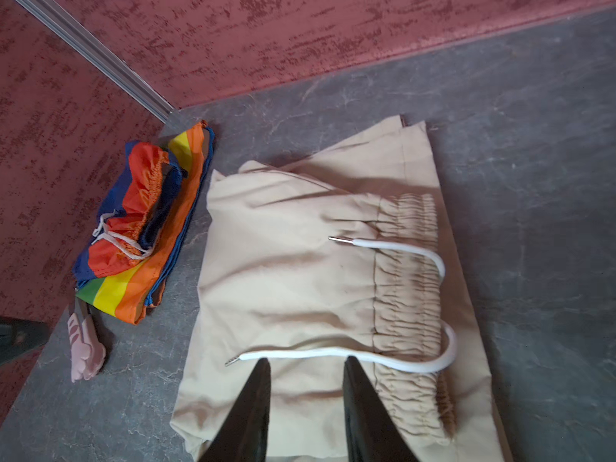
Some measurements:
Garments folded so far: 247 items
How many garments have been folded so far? 247 items
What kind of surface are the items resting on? They are resting on a dark grey, mottled surface beside a reddish wall.
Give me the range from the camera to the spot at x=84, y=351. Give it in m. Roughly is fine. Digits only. 0.37
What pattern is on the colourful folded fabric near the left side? Rainbow stripes
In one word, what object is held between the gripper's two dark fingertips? Nothing
